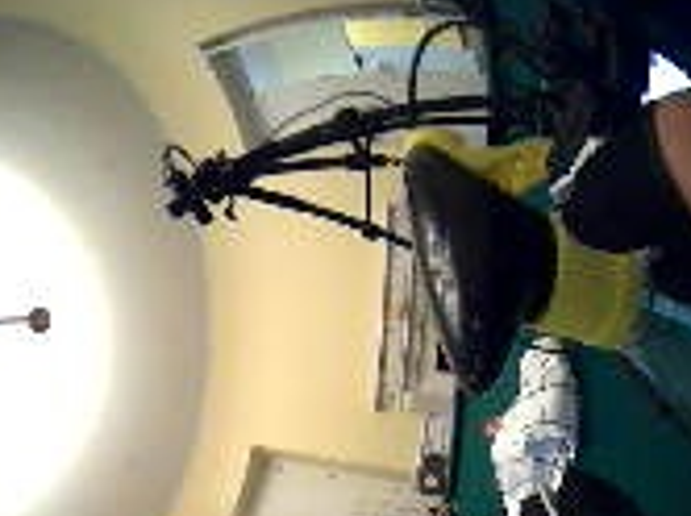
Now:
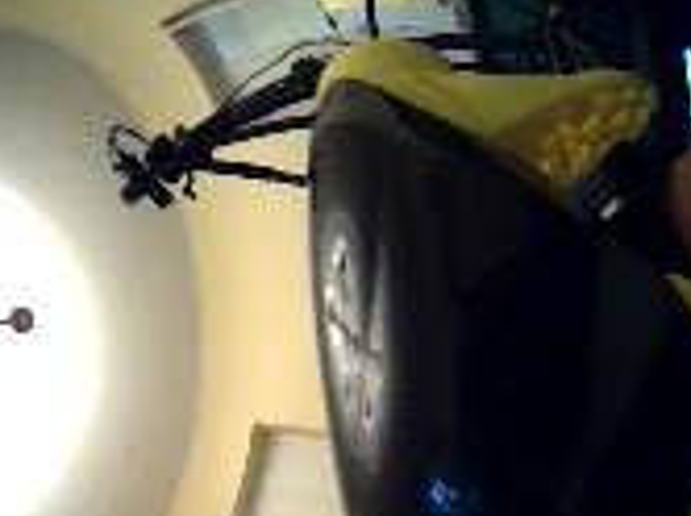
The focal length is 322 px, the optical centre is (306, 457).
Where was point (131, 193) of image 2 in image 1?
[176, 208]
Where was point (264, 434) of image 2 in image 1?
[262, 461]
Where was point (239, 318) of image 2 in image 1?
[248, 341]
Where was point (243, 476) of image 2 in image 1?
[239, 499]
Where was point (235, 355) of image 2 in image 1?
[241, 377]
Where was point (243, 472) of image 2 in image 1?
[239, 495]
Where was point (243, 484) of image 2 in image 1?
[238, 507]
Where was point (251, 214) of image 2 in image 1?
[271, 239]
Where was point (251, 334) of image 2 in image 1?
[259, 358]
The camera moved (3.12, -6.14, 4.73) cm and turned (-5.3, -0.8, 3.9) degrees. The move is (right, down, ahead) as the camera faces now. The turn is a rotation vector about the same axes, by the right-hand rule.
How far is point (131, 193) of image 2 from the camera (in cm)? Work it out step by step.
In image 1: (176, 208)
Lens distortion: too large to triangulate
Depth ~ 44.1 cm
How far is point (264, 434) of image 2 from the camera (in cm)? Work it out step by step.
In image 1: (262, 461)
Lens distortion: small
Without the rotation = (262, 461) rotated by (5.3, 0.8, -3.9) degrees = (266, 434)
Parallax in x = 266 - 264 = 2 px, too small to triangulate
Depth ~ 401.9 cm
